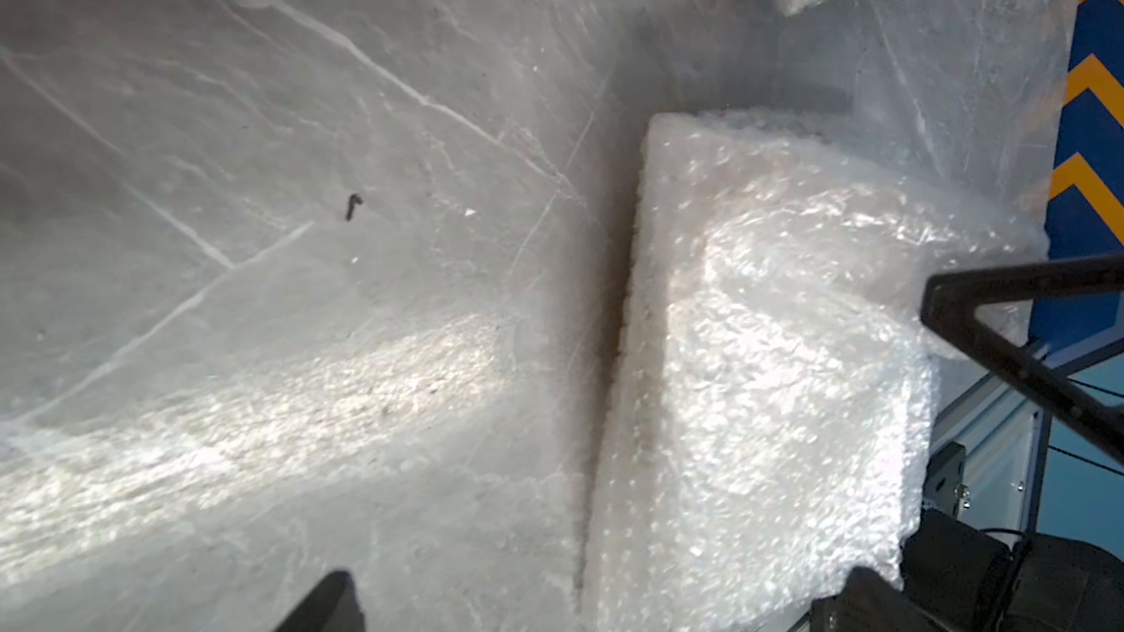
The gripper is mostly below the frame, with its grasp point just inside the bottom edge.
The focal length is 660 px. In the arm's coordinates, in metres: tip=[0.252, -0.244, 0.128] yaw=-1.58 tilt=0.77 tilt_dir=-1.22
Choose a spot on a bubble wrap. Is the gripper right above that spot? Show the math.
Bubble wrap: pixel (774, 403)
Going straight down, the gripper lands at: (323, 360)
Gap right in the picture ≈ 0.129 m
Gap up in the picture ≈ -0.034 m
Picture right, in the arm's axes = (cos(yaw), sin(yaw)) = (cos(-1.58), sin(-1.58)) = (-0.009, -1.000)
Picture up, in the arm's axes = (-sin(yaw), cos(yaw)) = (1.000, -0.009)
Move = gap right * picture right + gap up * picture up = 0.129 * (-0.009, -1.000) + (-0.034) * (1.000, -0.009) = (-0.035, -0.129) m
Target = tip + move = (0.252, -0.244) + (-0.035, -0.129) = (0.217, -0.373) m
Distance to move = sqrt((-0.035)^2 + (-0.129)^2) = 0.134 m
Lined up (within 0.02 m)? 0.134 >= 0.02, so no
